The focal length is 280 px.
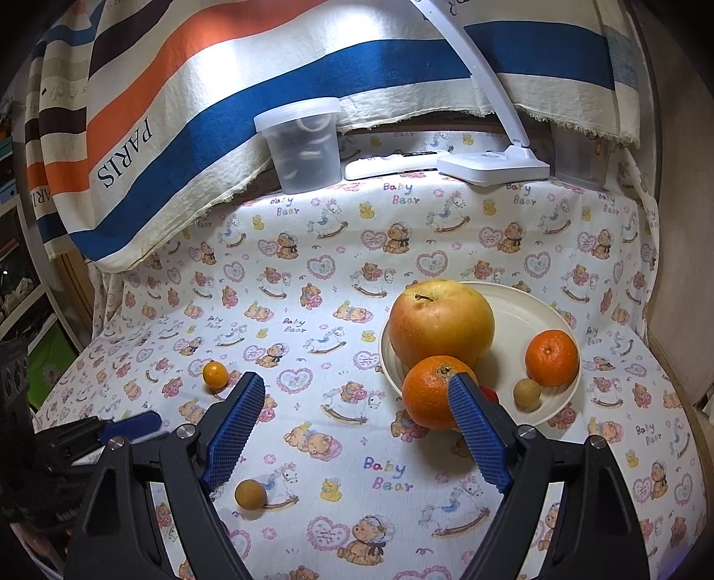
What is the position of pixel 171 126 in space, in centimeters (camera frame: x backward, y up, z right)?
(-22.1, 20.9, -22.2)

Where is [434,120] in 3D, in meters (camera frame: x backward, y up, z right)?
(-0.312, 0.253, 0.108)

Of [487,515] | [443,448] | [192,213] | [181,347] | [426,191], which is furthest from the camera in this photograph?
[181,347]

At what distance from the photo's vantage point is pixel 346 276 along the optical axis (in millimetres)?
334

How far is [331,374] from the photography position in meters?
0.254

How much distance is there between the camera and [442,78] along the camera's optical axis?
263 mm

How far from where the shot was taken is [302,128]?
249mm

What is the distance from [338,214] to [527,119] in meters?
0.266

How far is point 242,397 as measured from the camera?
9.2 centimetres

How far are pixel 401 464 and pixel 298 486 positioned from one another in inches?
3.06

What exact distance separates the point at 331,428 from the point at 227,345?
18.5 centimetres

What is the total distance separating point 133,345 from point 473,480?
50.8cm

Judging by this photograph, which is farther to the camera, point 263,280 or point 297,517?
point 263,280

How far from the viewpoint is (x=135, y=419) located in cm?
14.5

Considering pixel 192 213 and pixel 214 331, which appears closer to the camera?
pixel 192 213

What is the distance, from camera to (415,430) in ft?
0.633

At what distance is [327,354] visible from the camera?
0.919 feet
